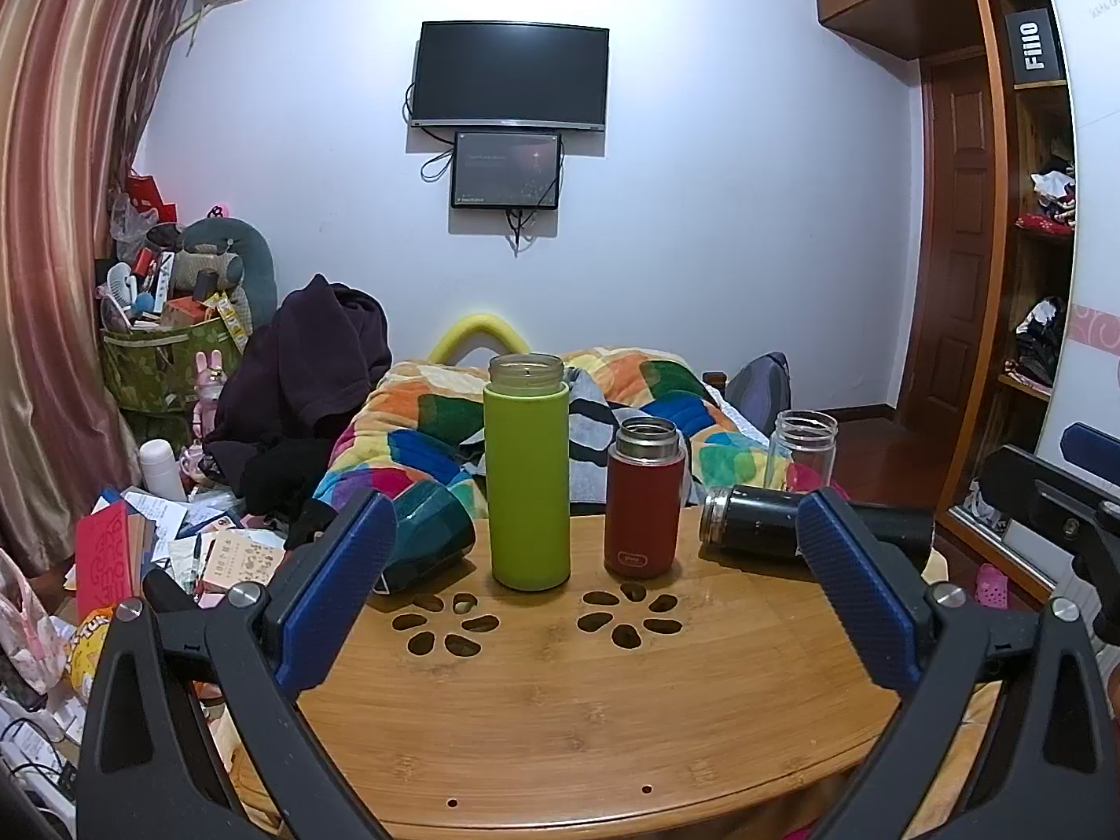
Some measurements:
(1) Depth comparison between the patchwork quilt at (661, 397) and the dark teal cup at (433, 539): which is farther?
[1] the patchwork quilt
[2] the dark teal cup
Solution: [1] the patchwork quilt
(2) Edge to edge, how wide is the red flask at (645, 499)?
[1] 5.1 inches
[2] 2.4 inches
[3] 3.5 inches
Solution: [2] 2.4 inches
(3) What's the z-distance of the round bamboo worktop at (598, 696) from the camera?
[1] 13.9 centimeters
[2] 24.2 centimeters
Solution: [2] 24.2 centimeters
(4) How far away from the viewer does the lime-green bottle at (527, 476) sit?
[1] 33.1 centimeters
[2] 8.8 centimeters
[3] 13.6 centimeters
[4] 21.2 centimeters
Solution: [1] 33.1 centimeters
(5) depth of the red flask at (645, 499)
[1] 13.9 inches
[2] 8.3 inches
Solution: [1] 13.9 inches
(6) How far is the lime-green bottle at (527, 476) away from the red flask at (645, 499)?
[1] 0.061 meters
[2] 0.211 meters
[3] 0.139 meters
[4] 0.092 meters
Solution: [4] 0.092 meters
